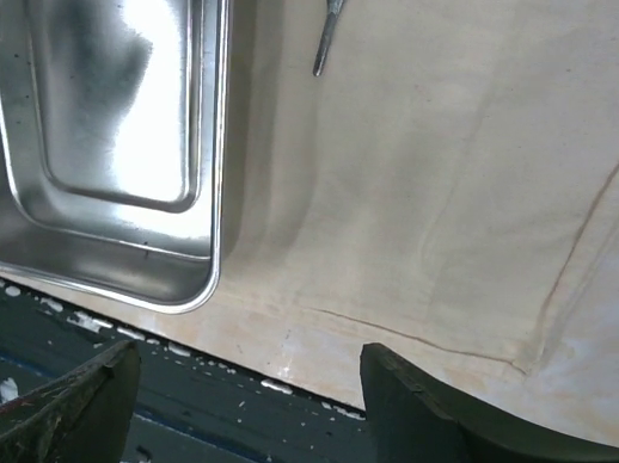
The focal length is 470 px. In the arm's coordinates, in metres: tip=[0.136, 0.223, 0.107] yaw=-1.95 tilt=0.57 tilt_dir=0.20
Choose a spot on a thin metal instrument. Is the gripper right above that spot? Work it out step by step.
Thin metal instrument: at (332, 16)
Going straight down, the gripper lands at: (316, 257)
Gap right in the picture ≈ 0.002 m
Gap up in the picture ≈ 0.103 m
Picture right, in the arm's axes = (cos(yaw), sin(yaw)) = (cos(-1.95), sin(-1.95)) = (-0.370, -0.929)
Picture up, in the arm's axes = (-sin(yaw), cos(yaw)) = (0.929, -0.370)
Move = gap right × picture right + gap up × picture up = 0.002 × (-0.370, -0.929) + 0.103 × (0.929, -0.370) = (0.095, -0.040) m
New position = tip + move = (0.136, 0.223) + (0.095, -0.040) = (0.231, 0.183) m
Distance to move = √(0.095² + (-0.040)²) = 0.103 m
Lined up (within 0.02 m)? 0.103 ≥ 0.02, so no
